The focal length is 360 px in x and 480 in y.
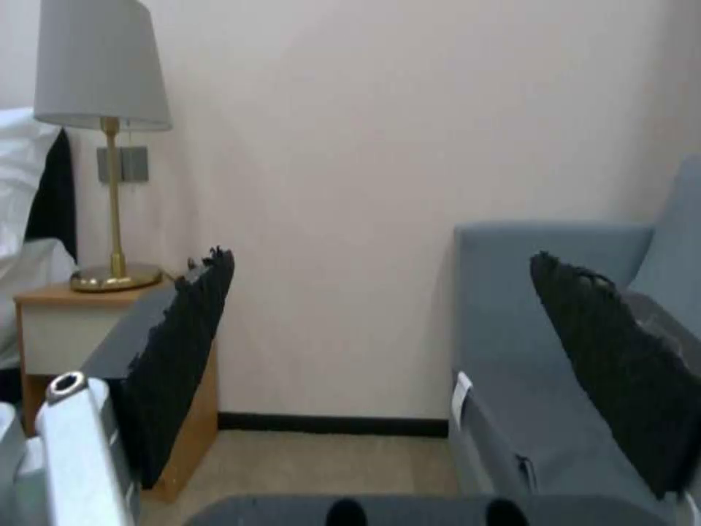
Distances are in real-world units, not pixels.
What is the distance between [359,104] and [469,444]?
84.3 cm

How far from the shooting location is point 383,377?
126.9cm

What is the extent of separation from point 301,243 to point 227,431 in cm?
58.4

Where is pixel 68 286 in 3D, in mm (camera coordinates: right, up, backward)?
(-811, -47, -1015)

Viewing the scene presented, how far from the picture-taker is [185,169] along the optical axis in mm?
1247

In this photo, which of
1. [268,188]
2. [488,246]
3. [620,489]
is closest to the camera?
[620,489]

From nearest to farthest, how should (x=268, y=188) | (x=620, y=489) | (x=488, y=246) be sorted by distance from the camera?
(x=620, y=489) → (x=488, y=246) → (x=268, y=188)

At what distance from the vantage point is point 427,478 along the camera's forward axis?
1.10 m

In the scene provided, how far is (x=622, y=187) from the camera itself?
45.82 inches

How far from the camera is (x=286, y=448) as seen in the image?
121.7 cm

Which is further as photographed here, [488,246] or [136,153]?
[136,153]

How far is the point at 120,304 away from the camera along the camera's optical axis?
0.93 metres

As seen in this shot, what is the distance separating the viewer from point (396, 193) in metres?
1.21

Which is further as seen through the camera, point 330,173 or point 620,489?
point 330,173

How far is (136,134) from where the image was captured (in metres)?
1.24

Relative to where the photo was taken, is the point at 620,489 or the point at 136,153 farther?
the point at 136,153

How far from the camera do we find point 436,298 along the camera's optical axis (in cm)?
123.6

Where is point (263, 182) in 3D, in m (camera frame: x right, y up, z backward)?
(-0.305, 0.215, -1.236)

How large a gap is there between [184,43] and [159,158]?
0.31 meters

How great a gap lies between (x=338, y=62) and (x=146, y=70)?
1.879 feet

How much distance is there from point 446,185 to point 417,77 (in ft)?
0.93

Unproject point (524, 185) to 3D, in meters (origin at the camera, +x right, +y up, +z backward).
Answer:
(0.578, 0.199, -1.184)

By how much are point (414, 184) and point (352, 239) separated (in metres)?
0.25
